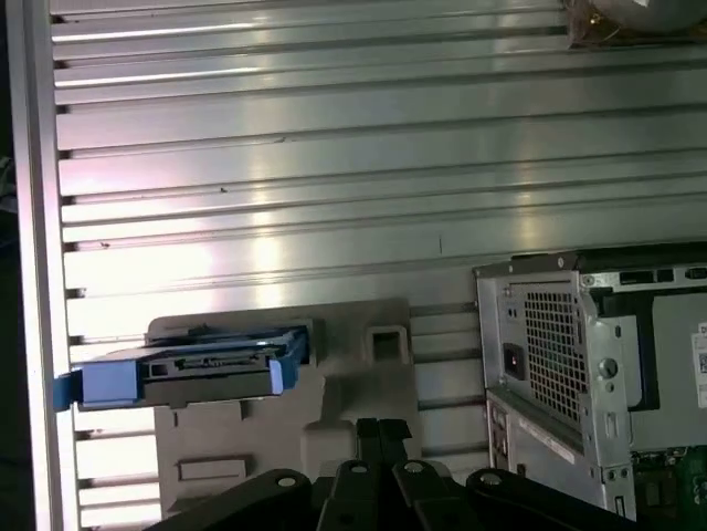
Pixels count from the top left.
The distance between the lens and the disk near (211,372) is 21.7cm.
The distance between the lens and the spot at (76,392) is 21.2cm.
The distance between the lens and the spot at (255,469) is 35.7cm.
